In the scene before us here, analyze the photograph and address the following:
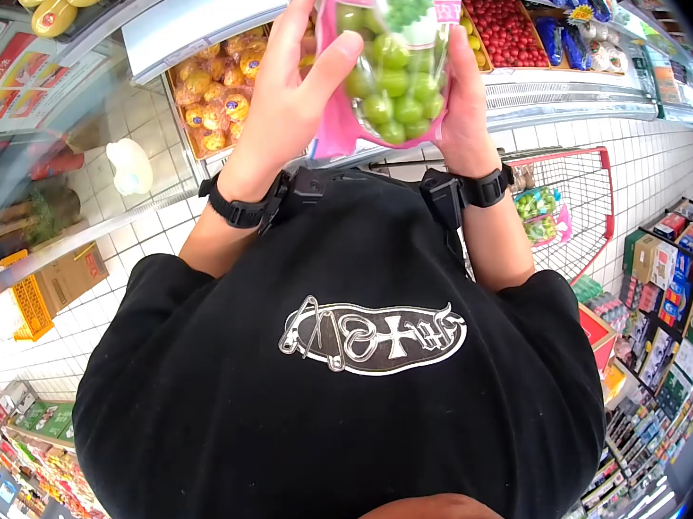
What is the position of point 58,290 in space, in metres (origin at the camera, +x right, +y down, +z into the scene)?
(-1.518, 0.161, 0.965)

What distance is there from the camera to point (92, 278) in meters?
1.25

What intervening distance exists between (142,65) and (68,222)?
2.494ft

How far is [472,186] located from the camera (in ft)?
0.90

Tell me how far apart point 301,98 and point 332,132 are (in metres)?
0.07

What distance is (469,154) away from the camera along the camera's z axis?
243 mm

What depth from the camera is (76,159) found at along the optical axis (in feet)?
3.56

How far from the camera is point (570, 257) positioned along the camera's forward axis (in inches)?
33.37

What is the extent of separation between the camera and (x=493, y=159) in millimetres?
247

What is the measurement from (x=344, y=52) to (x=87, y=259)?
6.260ft

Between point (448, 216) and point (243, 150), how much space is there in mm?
210

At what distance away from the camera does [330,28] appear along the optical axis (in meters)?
0.15

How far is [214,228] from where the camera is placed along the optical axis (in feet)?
0.83

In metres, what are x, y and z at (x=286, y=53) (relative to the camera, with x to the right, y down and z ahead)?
(-0.034, -0.136, 0.153)

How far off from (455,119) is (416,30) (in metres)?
0.09

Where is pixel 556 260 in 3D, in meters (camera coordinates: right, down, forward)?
(0.786, -0.001, 0.873)

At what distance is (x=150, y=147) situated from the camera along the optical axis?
1207 millimetres
